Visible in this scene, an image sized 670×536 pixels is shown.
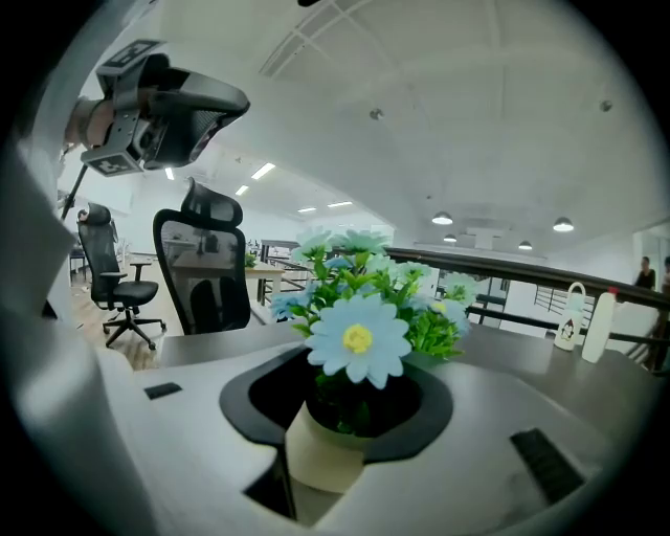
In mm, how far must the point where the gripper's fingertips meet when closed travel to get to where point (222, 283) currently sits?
745

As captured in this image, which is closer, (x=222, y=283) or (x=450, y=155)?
(x=222, y=283)

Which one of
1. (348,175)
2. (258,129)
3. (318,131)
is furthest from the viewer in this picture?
(348,175)

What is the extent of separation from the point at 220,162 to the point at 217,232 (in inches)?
212.71

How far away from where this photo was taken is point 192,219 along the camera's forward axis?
0.504 metres

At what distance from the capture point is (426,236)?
6.445 metres

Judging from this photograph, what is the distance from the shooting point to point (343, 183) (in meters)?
2.981

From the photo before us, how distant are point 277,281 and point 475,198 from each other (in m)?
5.578

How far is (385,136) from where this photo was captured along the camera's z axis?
8.493ft

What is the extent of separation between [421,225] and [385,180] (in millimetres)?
3659

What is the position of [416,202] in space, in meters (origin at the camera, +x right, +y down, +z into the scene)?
(2.757, -2.154, 4.939)

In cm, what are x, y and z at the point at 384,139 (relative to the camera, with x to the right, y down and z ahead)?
(99.3, -258.5, 268.9)

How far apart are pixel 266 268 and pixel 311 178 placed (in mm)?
1979

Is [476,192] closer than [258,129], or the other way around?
[258,129]

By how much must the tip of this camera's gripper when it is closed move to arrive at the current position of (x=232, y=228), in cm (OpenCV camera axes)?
(-51.5, -23.3, 59.3)

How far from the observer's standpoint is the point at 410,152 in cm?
285.6

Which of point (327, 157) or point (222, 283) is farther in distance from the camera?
point (327, 157)

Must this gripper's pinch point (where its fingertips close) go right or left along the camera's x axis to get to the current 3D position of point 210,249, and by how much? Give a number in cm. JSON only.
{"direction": "left", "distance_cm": 55.3}

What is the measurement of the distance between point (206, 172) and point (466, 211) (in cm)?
944.8

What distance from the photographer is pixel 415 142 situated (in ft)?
8.355

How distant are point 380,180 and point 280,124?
269.7 cm

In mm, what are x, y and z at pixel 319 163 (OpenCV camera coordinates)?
(-293, -1742, 2449)

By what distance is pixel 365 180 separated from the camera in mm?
3345

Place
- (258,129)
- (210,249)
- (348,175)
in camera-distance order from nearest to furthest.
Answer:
(210,249) → (258,129) → (348,175)

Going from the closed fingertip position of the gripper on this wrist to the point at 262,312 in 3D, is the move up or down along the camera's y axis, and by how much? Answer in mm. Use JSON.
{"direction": "down", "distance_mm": 552}

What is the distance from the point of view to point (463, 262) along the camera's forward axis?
592 millimetres

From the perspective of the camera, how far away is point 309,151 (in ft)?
7.317
